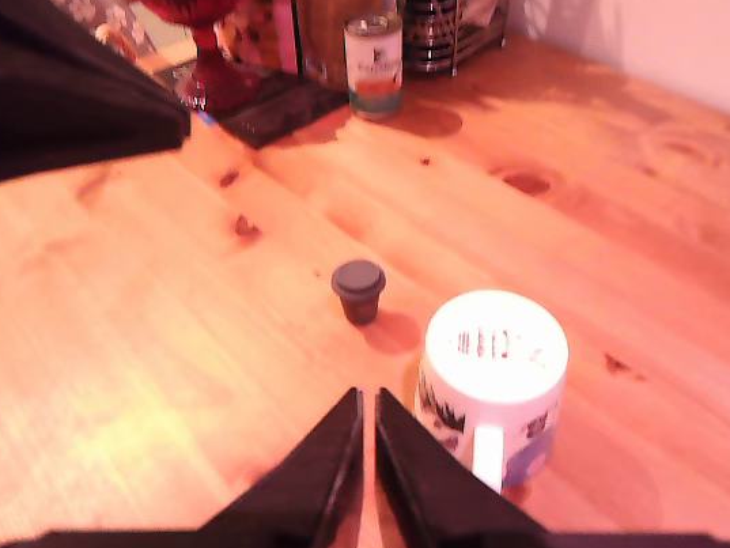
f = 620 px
**What is the distance between the camera and the coffee cup near (495, 358)? In centimeters, please.**
29.4 cm

**Tell me if the coffee capsule near (358, 287) is beyond 20 cm from the camera.**
yep

**Please tell me whether the spot at (162, 37) or the spot at (321, 178) is farther from the camera.**
the spot at (162, 37)

**Depth comparison between the spot at (208, 336) and the spot at (524, 362): which is farther?**
the spot at (208, 336)

